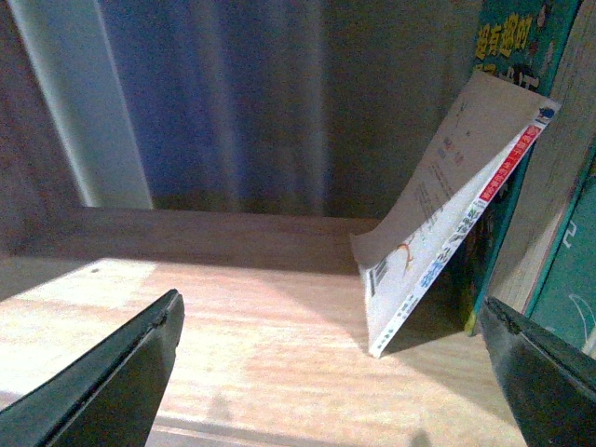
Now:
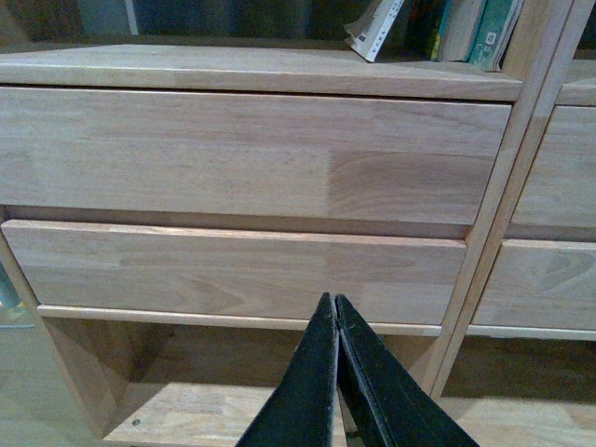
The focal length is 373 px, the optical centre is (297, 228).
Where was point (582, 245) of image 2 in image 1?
out of view
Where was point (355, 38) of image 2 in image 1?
[364, 272]
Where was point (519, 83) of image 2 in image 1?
out of view
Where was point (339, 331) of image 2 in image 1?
on the gripper
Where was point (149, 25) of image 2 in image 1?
[159, 182]
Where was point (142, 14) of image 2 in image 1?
[152, 172]
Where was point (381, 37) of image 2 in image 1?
[390, 329]
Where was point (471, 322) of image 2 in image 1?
out of view
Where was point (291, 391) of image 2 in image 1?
on the gripper
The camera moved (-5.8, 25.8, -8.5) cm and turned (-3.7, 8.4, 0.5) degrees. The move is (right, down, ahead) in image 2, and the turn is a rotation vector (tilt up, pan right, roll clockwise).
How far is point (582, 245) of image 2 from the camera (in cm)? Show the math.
Match in image 1: out of view, so can't triangulate
Depth ~ 43.1 cm
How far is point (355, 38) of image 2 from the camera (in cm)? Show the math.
Match in image 1: (364, 272)
Lens distortion: small
Without the rotation = (364, 272) rotated by (3.7, -8.4, -0.5) degrees = (309, 247)
Disparity in y = 247 - 38 = 209 px
Pixels from centre = 247 - 228 = 19 px
Depth = (focal length * move down - pixels from centre * move ahead) / disparity = (373 * 25.8 - 19 * (-8.5)) / 209 = (9623.4 - (-161.5)) / 209 = 9784.9 / 209 = 46.8 cm
